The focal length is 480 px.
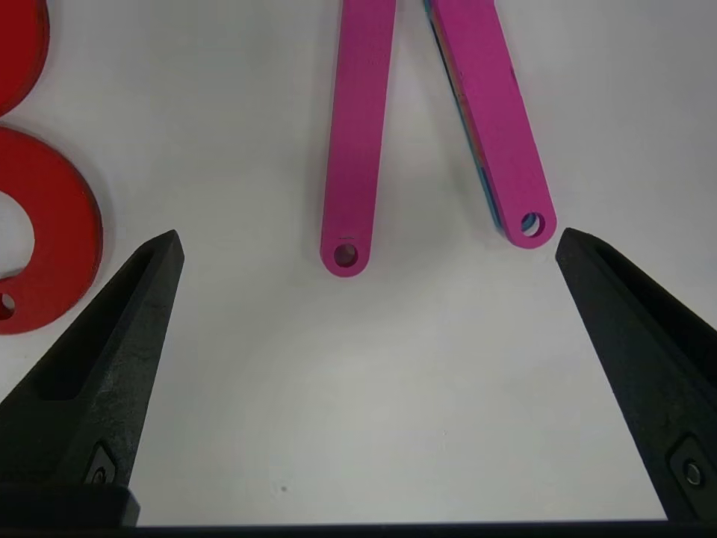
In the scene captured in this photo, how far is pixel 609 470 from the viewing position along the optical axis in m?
0.222

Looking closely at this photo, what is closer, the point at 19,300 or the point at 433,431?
the point at 19,300

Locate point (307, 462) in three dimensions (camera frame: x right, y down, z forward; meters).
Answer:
(-0.021, 0.080, 0.198)

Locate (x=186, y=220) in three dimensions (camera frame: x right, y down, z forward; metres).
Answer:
(-0.063, -0.017, 0.173)

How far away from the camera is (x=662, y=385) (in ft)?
0.282

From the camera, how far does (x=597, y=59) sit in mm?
187

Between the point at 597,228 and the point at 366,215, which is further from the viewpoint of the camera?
the point at 597,228

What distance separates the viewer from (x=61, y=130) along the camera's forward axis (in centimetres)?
16.0

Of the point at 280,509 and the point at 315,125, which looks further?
the point at 280,509

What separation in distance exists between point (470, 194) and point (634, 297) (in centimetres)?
9.8

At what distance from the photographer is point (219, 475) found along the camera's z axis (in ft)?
0.632

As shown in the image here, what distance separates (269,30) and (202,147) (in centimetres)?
4.7

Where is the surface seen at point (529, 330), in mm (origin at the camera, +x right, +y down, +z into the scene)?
(71, 26, 203)

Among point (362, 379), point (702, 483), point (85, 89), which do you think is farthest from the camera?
point (362, 379)

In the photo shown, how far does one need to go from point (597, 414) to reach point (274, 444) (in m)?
0.141

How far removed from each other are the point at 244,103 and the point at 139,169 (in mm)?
44

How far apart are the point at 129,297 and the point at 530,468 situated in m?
0.190

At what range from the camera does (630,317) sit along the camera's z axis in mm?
94

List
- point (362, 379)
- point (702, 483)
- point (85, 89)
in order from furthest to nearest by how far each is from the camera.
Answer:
point (362, 379)
point (85, 89)
point (702, 483)

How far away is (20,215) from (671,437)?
19.5 centimetres

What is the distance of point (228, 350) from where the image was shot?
184mm

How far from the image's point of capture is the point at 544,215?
0.184 metres

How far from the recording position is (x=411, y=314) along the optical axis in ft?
0.634
